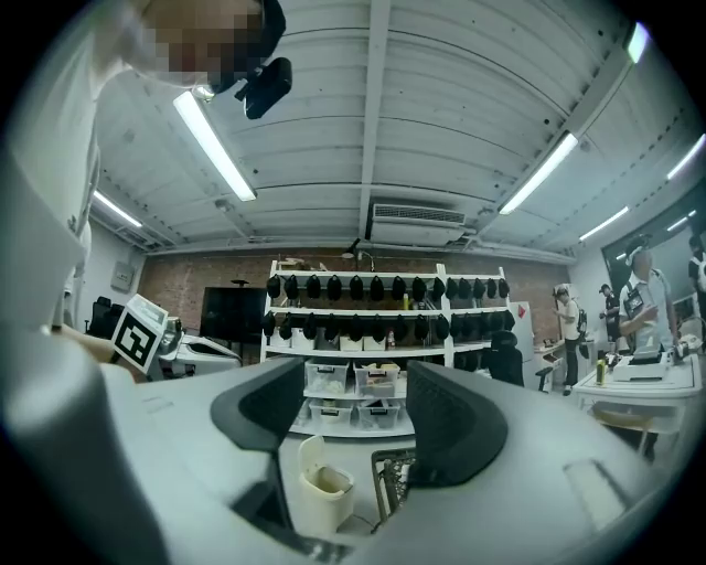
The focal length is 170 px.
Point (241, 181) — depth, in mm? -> 1265 mm
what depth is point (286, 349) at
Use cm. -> 157.0 cm
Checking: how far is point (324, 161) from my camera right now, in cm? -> 150.9 cm
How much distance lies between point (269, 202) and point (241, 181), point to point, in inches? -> 34.2 in
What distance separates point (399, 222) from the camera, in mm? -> 2088 mm
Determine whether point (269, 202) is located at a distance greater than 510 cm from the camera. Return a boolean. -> false
